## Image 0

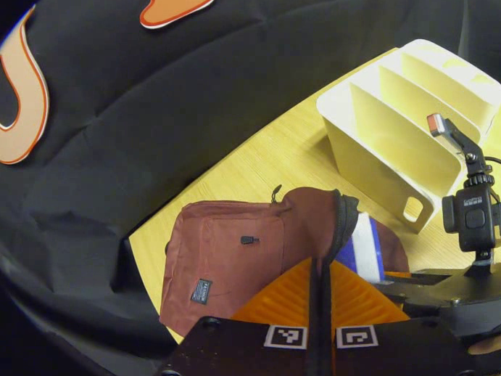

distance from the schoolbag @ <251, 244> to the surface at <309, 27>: 0.49 m
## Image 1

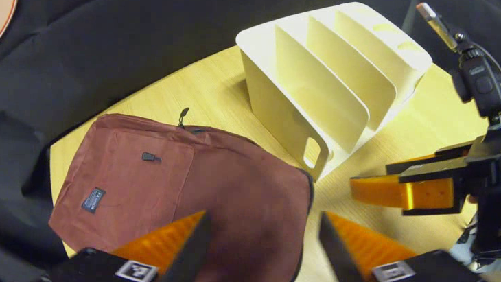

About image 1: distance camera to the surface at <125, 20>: 0.31 m
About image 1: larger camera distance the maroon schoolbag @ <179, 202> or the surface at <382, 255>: The maroon schoolbag @ <179, 202>
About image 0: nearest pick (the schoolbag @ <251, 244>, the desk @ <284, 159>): The schoolbag
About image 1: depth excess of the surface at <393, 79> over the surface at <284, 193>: 0.06 m
